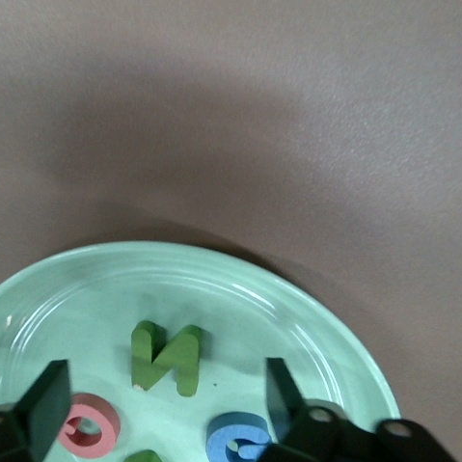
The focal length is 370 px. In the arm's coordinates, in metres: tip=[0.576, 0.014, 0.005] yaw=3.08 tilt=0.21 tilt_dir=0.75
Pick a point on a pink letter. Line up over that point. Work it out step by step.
Pink letter: at (92, 423)
Going straight down, the gripper lands at: (167, 368)
Error right in the picture ≈ -0.041 m
Error up in the picture ≈ -0.038 m
Picture right, in the arm's axes = (cos(yaw), sin(yaw)) = (cos(3.08), sin(3.08)) = (-0.998, 0.062)
Picture up, in the arm's axes = (-sin(yaw), cos(yaw)) = (-0.062, -0.998)
Move = error right * picture right + error up * picture up = -0.041 * (-0.998, 0.062) + (-0.038) * (-0.062, -0.998) = (0.043, 0.035) m
Goal = tip + move = (0.576, 0.014) + (0.043, 0.035) = (0.619, 0.049) m
Length of the move = sqrt(0.043^2 + 0.035^2) = 0.055 m
Already lined up (within 0.02 m)? 0.055 >= 0.02, so no
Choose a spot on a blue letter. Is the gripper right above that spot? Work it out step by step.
Blue letter: at (235, 440)
Going straight down, the gripper lands at: (167, 368)
Error right in the picture ≈ 0.030 m
Error up in the picture ≈ -0.039 m
Picture right, in the arm's axes = (cos(yaw), sin(yaw)) = (cos(3.08), sin(3.08)) = (-0.998, 0.062)
Picture up, in the arm's axes = (-sin(yaw), cos(yaw)) = (-0.062, -0.998)
Move = error right * picture right + error up * picture up = 0.030 * (-0.998, 0.062) + (-0.039) * (-0.062, -0.998) = (-0.028, 0.041) m
Goal = tip + move = (0.576, 0.014) + (-0.028, 0.041) = (0.548, 0.055) m
Length of the move = sqrt((-0.028)^2 + 0.041^2) = 0.050 m
Lined up (within 0.02 m)? 0.050 >= 0.02, so no
